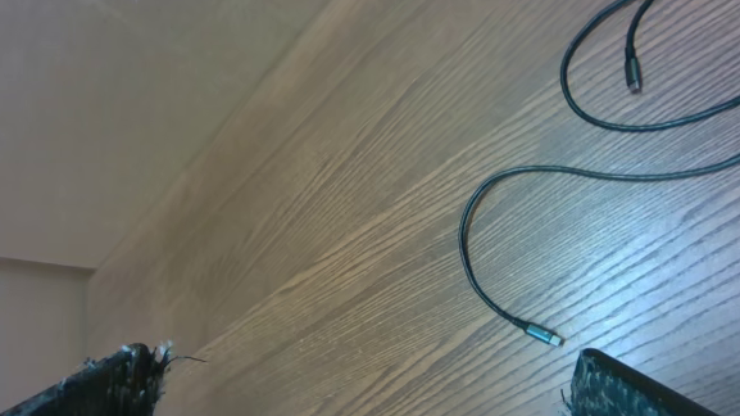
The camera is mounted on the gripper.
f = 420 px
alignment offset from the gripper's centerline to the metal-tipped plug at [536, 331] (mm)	right by 140, then down by 169
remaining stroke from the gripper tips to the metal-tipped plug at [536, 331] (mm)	212
